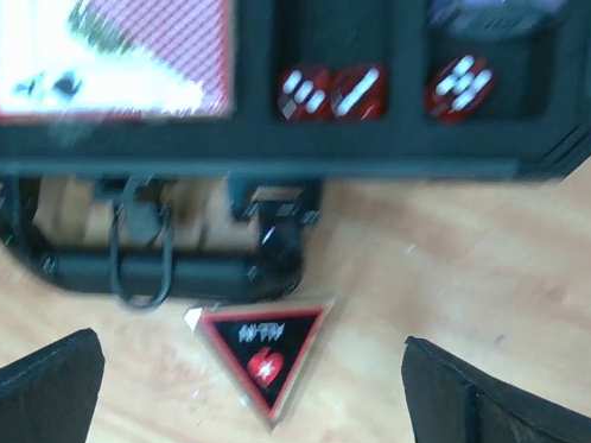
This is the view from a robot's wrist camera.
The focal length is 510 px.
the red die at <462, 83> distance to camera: 0.170 meters.
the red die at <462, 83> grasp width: 0.017 meters.
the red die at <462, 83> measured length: 0.025 meters.
